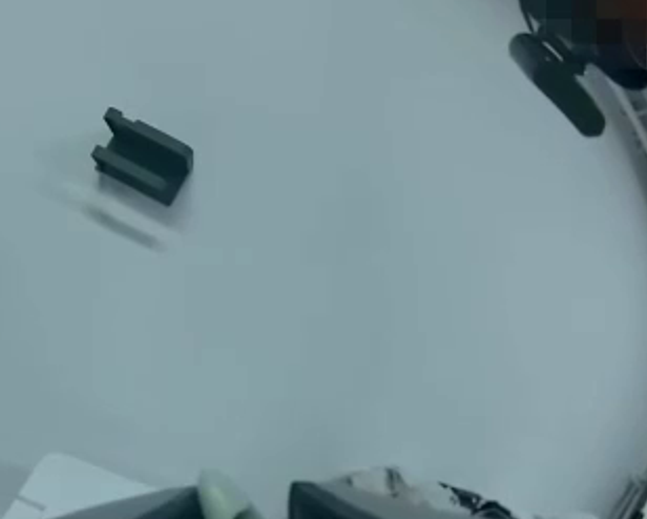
The actual distance between the surface at (162, 234) and the surface at (425, 488) is close to 912 millimeters.
The actual distance between the surface at (55, 156) and the surface at (503, 469) is close to 1612 millimeters.
The actual distance between the surface at (444, 162) and the surface at (490, 459) is close to 944 millimeters.
